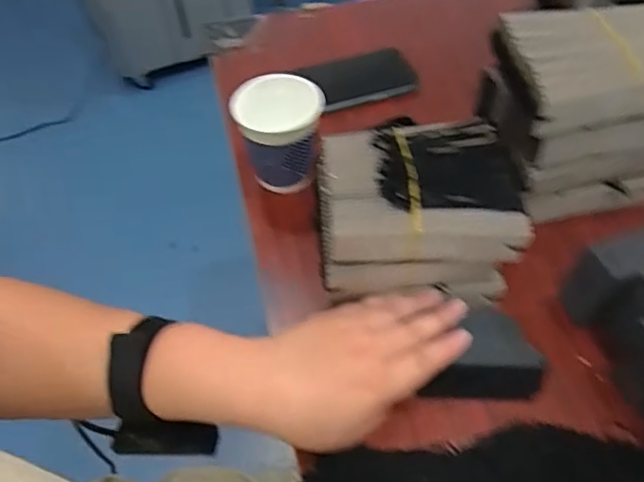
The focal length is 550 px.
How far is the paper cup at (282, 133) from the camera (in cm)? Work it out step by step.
Edge pixels: (276, 73), (276, 193)
True size ≈ 10.7 cm
Size in the image = 193 - 73 = 120 px
Depth = focal length · true size / size in the image = 550 · 10.7 / 120 = 49.0 cm
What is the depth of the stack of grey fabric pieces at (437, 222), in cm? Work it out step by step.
Edge pixels: (319, 221), (531, 221)
True size ≈ 15.6 cm
Size in the image = 531 - 319 = 212 px
Depth = focal length · true size / size in the image = 550 · 15.6 / 212 = 40.5 cm
